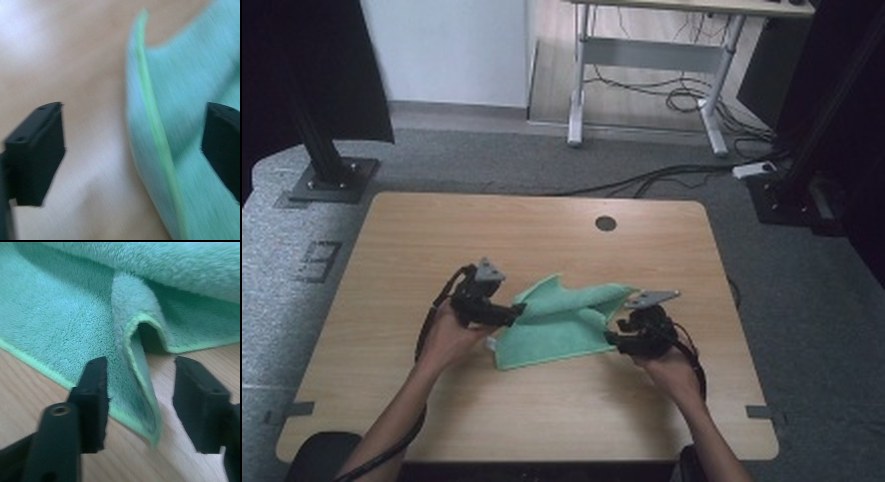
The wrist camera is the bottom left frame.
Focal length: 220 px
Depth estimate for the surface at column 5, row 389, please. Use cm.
About 15.1 cm.

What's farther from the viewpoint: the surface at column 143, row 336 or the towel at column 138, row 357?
The surface at column 143, row 336.

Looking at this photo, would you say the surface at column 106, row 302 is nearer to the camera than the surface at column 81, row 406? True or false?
False.

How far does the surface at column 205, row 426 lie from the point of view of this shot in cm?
About 7.4 cm.

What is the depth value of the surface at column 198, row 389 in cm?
About 7.6 cm.

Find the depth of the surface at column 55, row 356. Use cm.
About 15.9 cm.

